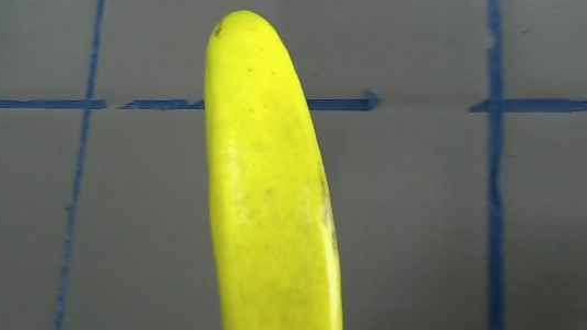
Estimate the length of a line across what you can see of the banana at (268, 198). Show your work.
Physical span ≈ 3.3 cm
Edges: (210, 205), (328, 191)
Apparent span = √((328 − 210)² + (205 − 191)²) = 119 px
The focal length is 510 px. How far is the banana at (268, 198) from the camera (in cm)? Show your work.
Distance from the camera = focal length × physical span ÷ apparent span = 510 × 3.3 ÷ 119 = 14.1 cm
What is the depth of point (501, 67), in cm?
38.7
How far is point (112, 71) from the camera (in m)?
0.547
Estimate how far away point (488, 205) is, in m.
0.373
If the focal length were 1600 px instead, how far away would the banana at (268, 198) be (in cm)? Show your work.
Distance from the camera = focal length × physical span ÷ apparent span = 1600 × 3.3 ÷ 119 = 44.4 cm
